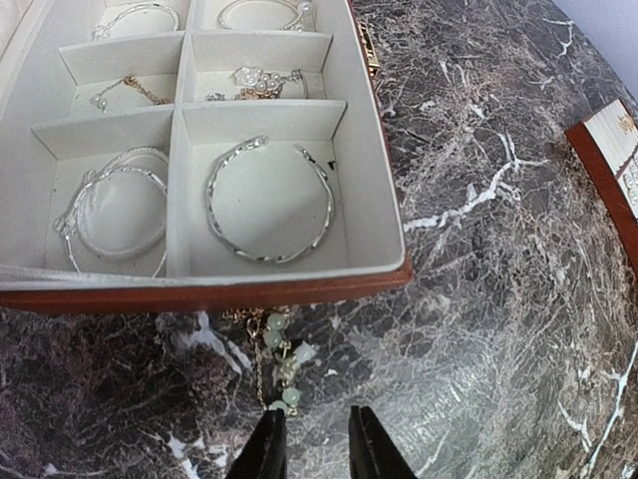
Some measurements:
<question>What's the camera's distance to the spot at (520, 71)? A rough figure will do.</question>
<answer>Somewhere near 10 in.</answer>
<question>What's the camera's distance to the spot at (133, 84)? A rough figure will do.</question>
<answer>Somewhere near 7 in.</answer>
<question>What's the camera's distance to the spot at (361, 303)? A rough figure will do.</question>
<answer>Somewhere near 7 in.</answer>
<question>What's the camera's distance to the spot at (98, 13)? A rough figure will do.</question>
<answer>Somewhere near 7 in.</answer>
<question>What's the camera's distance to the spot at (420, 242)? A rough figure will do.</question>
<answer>Somewhere near 7 in.</answer>
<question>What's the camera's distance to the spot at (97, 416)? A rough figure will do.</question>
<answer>Somewhere near 5 in.</answer>
